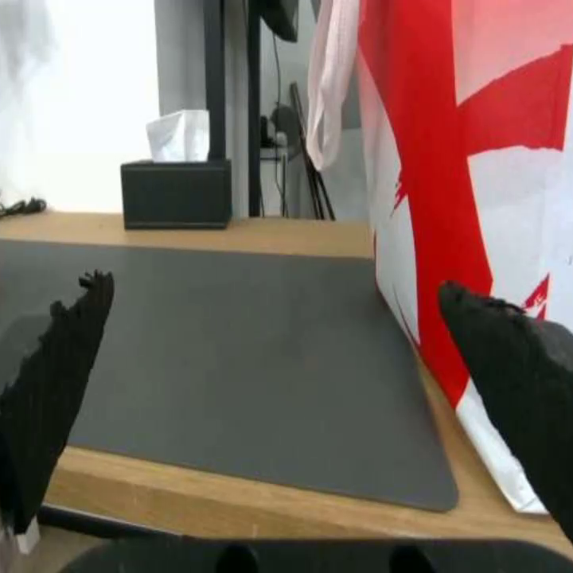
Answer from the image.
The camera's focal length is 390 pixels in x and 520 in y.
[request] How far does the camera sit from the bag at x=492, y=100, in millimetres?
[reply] around 175 mm
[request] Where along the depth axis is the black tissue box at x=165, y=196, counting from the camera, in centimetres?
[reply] around 73.7 cm
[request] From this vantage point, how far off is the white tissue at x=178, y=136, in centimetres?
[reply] around 76.7 cm
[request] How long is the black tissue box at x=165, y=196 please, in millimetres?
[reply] around 209 mm
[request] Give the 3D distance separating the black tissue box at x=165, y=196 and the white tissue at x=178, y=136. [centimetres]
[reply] around 10.1 cm
